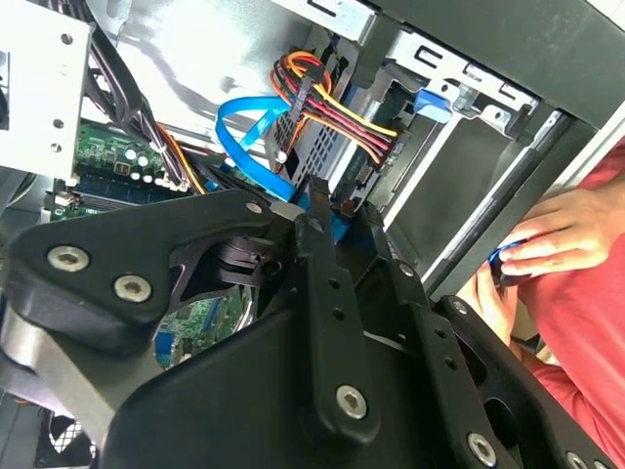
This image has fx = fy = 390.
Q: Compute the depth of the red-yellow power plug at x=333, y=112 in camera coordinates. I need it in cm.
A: 17.4 cm
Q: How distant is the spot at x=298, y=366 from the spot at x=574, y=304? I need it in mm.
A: 662 mm
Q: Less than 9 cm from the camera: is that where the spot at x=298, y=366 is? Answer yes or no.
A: Yes
